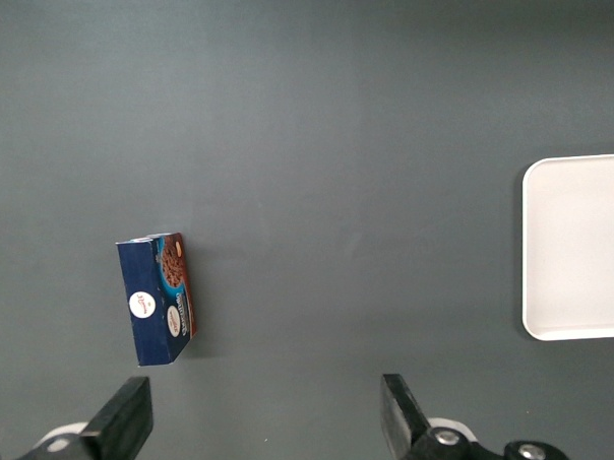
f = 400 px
Query: Hit the round white logo @ 142,304 sideways toward the farthest side edge of the frame. Which way is that, left or right?
Result: right
Query: Want the round white logo @ 142,304 closer to the image centre? Push it from which side, right or left?
Result: left
